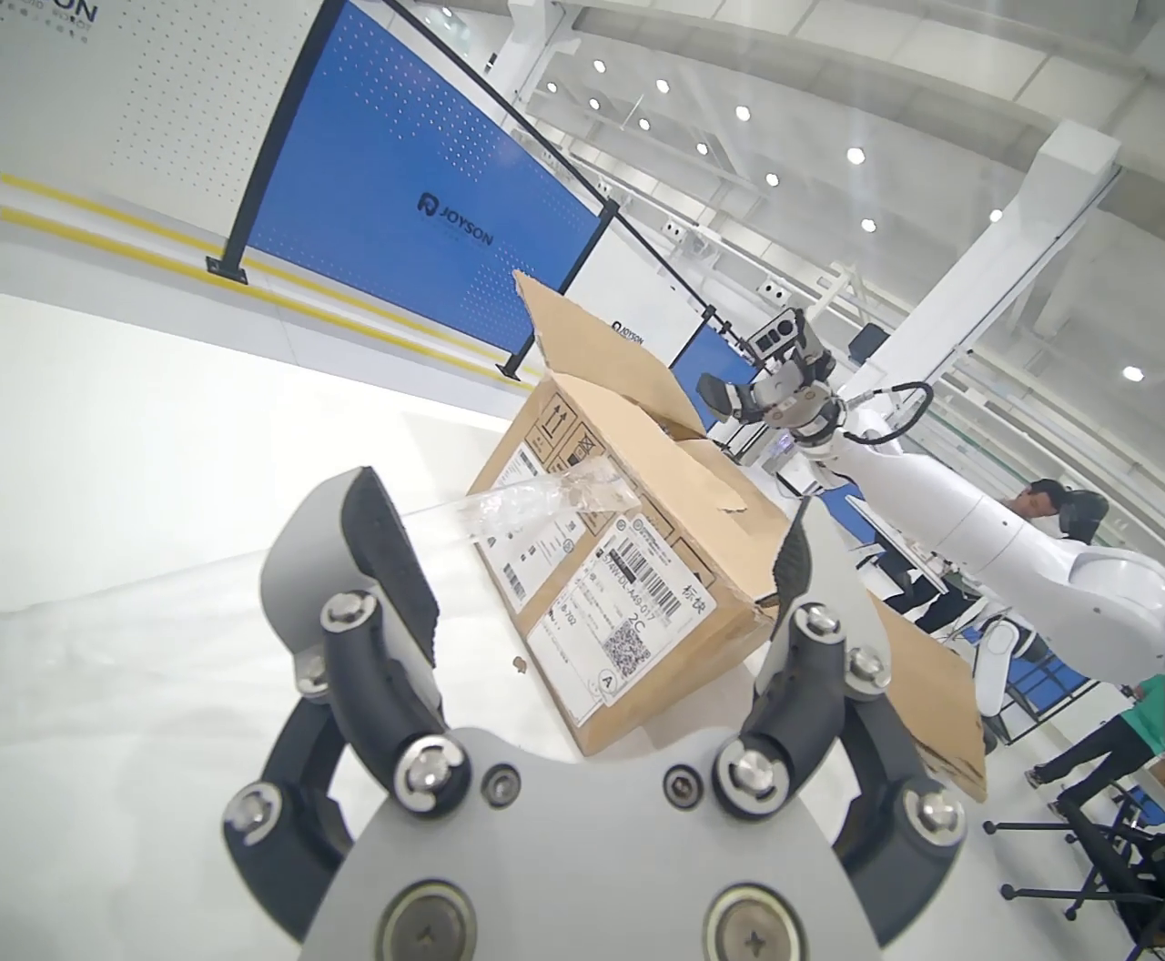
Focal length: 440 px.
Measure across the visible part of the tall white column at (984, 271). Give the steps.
Physical size: about 65.6 cm
Endpoints: (964, 254), (1016, 297)
Apparent size = sqrt((1016 - 964)^2 + (297 - 254)^2) = 67 px
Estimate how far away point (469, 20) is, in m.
5.855
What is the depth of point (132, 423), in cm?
27.1
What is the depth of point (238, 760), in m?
0.183
